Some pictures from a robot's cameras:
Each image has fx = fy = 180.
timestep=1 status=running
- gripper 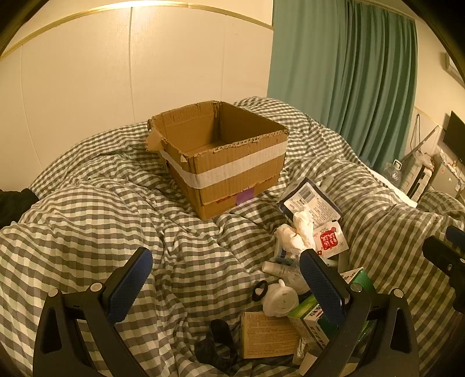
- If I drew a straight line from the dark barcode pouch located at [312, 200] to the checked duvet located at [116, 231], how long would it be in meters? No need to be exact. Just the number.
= 0.35
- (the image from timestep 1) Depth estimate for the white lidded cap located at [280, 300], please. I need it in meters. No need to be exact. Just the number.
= 0.21
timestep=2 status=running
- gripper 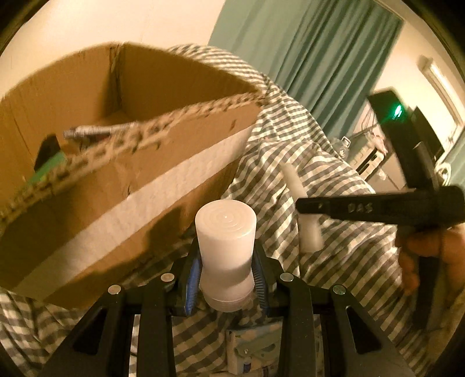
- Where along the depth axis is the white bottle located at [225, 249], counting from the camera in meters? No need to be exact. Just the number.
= 0.09
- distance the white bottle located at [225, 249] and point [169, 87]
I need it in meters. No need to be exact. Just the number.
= 0.18
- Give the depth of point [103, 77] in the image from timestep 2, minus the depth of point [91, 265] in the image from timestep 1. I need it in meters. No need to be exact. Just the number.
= 0.03
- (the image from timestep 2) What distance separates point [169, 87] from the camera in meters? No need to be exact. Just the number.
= 0.16
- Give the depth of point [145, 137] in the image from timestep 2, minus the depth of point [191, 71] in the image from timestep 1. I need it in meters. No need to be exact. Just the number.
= -0.50
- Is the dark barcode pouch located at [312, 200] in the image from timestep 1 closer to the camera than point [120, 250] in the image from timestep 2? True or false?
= false
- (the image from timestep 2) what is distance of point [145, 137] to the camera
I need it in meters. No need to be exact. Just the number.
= 0.06
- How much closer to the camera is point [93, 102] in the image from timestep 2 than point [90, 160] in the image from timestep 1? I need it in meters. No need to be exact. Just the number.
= 0.18
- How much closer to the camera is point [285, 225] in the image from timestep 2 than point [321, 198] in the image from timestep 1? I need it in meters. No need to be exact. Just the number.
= 0.09
